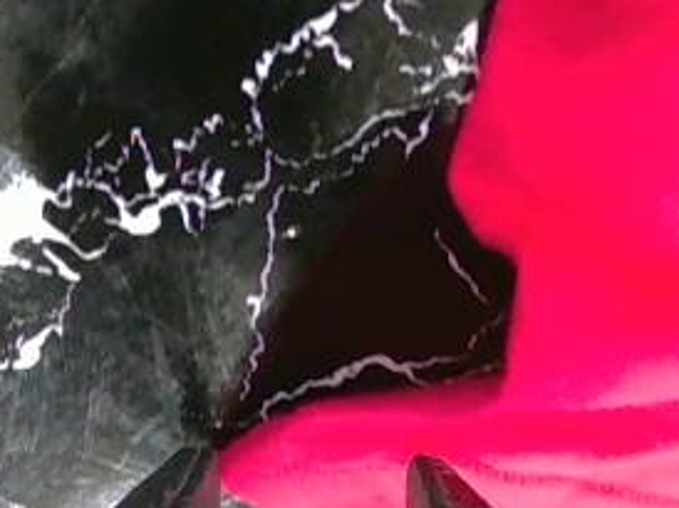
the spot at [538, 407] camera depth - 145 millimeters.
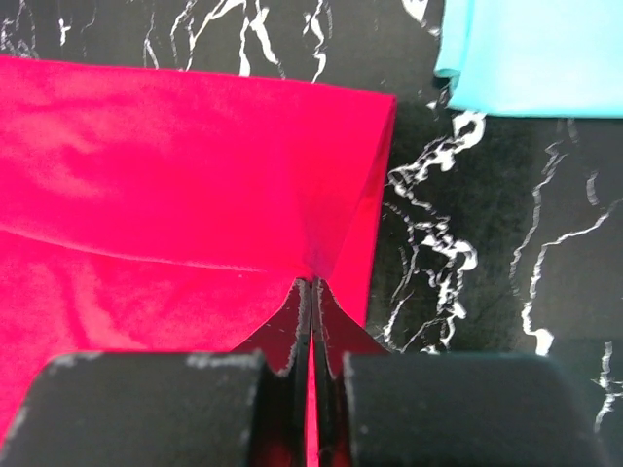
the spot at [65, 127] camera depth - 241 millimeters.
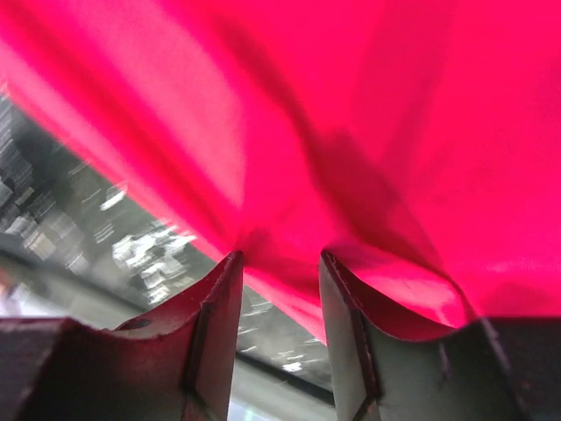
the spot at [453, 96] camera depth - 92 millimeters.
